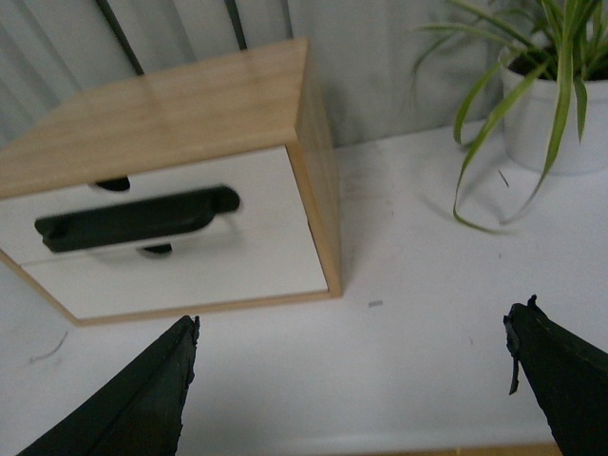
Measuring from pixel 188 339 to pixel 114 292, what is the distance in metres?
0.390

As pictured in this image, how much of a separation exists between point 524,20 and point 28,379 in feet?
2.568

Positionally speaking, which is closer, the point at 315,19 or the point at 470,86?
the point at 315,19

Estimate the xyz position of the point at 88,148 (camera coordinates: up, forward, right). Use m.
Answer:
(0.081, 0.360, -0.207)

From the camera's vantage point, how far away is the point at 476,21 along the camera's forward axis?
0.505 meters

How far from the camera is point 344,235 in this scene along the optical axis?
1.663 ft

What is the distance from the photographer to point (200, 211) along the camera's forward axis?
1.026 ft

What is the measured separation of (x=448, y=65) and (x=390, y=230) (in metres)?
0.273

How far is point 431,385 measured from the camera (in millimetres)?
337

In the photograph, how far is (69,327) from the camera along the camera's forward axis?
1.622 ft

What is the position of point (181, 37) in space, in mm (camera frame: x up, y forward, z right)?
(275, 530, -173)

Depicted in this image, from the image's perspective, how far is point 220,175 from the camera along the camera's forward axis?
0.315m

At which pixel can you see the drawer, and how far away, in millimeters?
(256, 175), 313 millimeters

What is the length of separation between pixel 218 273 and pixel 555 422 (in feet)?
1.145

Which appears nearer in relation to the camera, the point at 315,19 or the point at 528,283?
the point at 528,283

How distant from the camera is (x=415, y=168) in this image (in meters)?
0.579

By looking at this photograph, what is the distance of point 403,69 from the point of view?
0.565 meters
